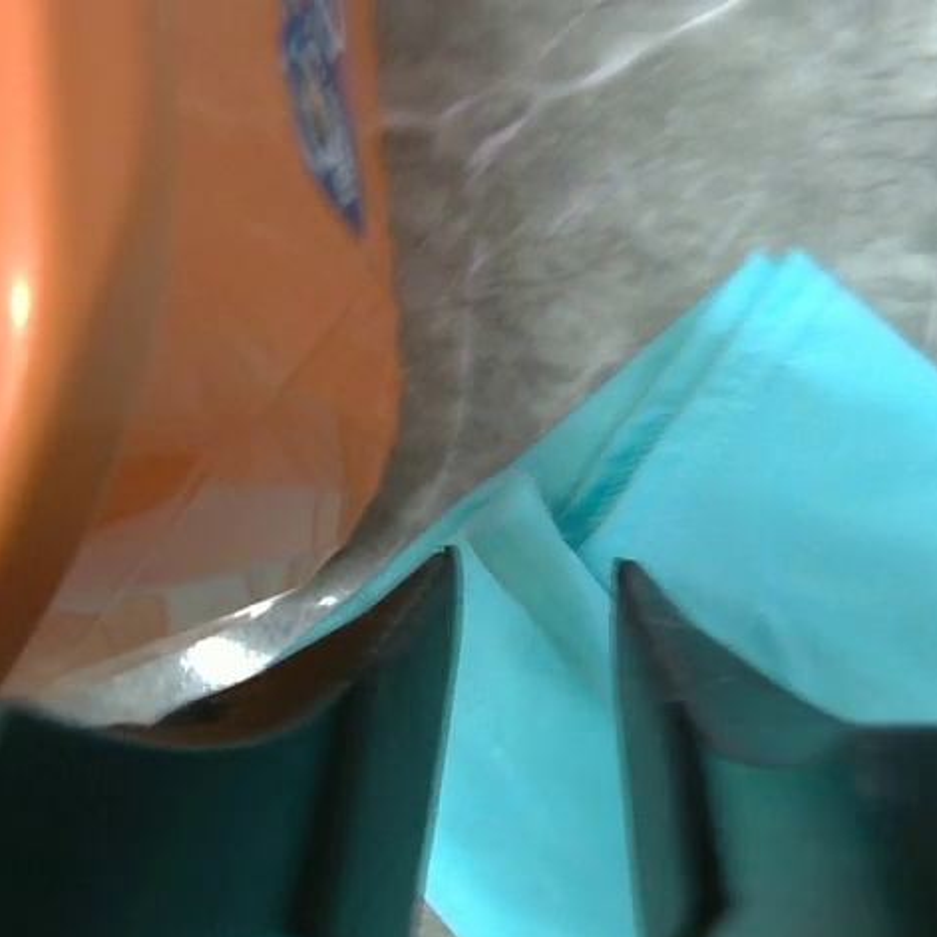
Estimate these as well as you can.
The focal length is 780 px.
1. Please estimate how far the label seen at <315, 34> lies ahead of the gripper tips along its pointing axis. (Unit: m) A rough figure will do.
Around 0.11 m to go.
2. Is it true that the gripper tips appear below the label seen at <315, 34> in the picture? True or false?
True.
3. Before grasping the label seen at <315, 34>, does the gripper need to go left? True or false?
True
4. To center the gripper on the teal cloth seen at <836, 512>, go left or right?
For the teal cloth seen at <836, 512>, it's right.
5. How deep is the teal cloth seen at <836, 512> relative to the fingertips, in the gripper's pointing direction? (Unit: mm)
Roughly 51 mm ahead of the tips.
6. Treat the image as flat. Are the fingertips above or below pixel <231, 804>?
The fingertips appear above pixel <231, 804> in the image.
